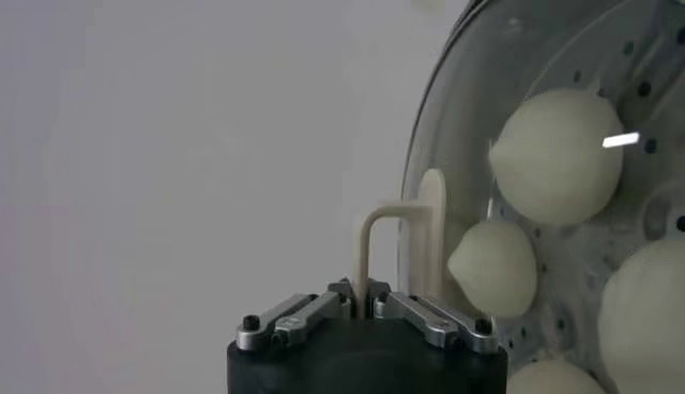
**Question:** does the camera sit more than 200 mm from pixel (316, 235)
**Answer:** yes

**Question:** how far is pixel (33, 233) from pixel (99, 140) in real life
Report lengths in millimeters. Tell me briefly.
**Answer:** The distance from pixel (99, 140) to pixel (33, 233) is 155 mm.

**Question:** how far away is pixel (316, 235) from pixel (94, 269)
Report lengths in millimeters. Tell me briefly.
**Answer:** Pixel (316, 235) lies at a distance from pixel (94, 269) of about 310 mm.

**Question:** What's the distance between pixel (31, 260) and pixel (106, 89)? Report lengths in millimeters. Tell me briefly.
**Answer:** Taking depth into account, pixel (31, 260) and pixel (106, 89) are 257 mm apart.

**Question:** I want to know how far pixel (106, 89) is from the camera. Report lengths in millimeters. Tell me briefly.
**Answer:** The distance from the camera to pixel (106, 89) is 485 mm.

